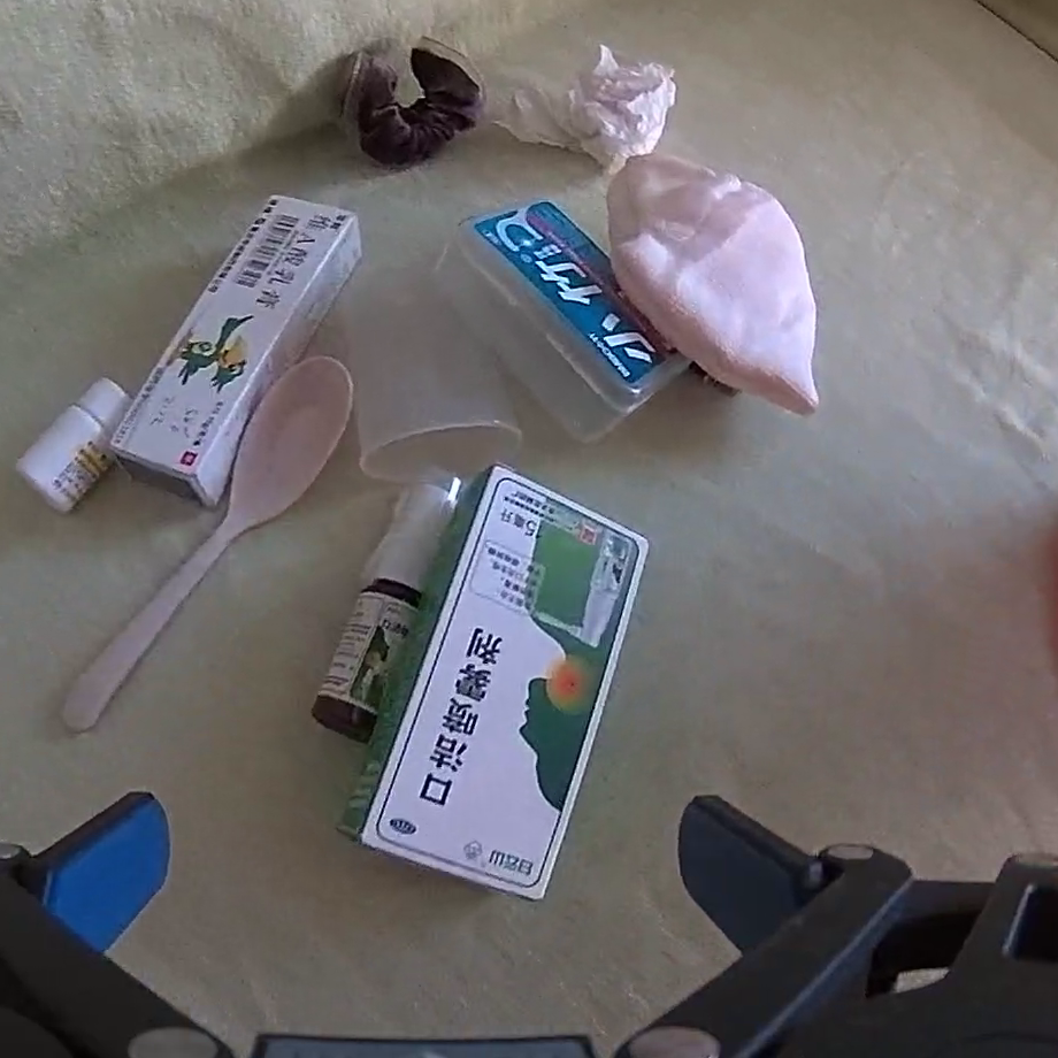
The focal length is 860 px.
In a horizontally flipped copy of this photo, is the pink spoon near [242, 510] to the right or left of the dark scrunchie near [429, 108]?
right
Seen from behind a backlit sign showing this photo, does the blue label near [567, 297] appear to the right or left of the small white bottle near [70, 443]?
left
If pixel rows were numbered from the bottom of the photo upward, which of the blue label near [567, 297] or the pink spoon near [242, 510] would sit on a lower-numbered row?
the pink spoon
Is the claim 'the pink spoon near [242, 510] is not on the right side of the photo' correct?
yes
